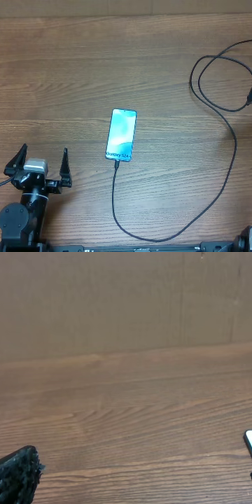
- Is it more than 30 cm from the camera to the spot at pixel [48, 391]? Return a boolean.
- true
- The brown wall at pixel [137, 301] is how far from the camera? (Unit: centimetres)
- about 56.6 cm
- please estimate depth for the spot at pixel [177, 488]
(Unit: centimetres)
- about 25.9 cm
- Depth of the spot at pixel [242, 277] from the viewer? (Unit: centimetres)
- about 53.9 cm
- Depth estimate for the spot at pixel [104, 406], please. (Unit: centimetres)
- about 41.7 cm
- How much more depth does the spot at pixel [236, 274] have than the spot at pixel [148, 390]? (Unit: centimetres)
- about 9.0 cm
- The spot at pixel [190, 279] is how far from the camera? (Unit: centimetres)
- about 54.2 cm
